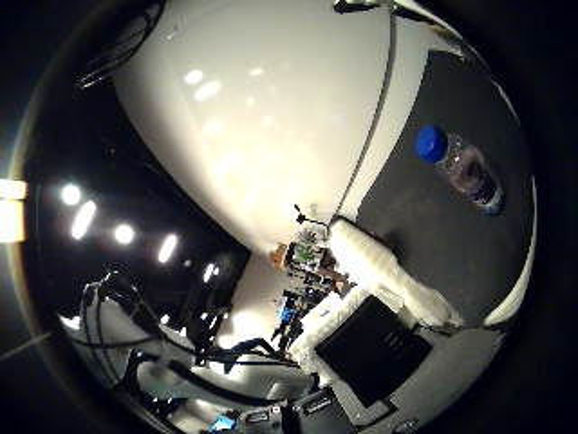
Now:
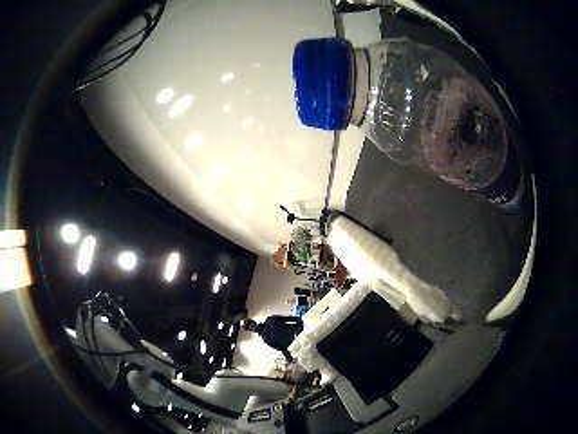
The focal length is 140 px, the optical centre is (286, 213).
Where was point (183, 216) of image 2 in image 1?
[187, 200]
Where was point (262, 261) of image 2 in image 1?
[255, 259]
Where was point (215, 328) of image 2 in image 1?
[198, 318]
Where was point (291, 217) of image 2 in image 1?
[301, 218]
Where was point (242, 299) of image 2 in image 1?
[229, 293]
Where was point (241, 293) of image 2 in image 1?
[228, 287]
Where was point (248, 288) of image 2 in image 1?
[236, 283]
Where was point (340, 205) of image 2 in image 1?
[353, 212]
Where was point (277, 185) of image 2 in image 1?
[295, 184]
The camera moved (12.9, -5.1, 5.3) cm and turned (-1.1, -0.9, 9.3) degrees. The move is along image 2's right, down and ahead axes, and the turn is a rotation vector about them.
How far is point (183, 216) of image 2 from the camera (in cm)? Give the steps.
In image 1: (187, 200)
Lens distortion: too large to triangulate
Depth by eye ≈ 279.3 cm
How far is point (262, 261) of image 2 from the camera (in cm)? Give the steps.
In image 1: (255, 259)
Lens distortion: small
Corrected for the turn = (255, 259) rotated by (1.1, 0.9, -9.3) degrees = (265, 260)
Disparity in x = 265 − 262 = 3 px, too small to triangulate
Depth by eye ≈ 651.3 cm
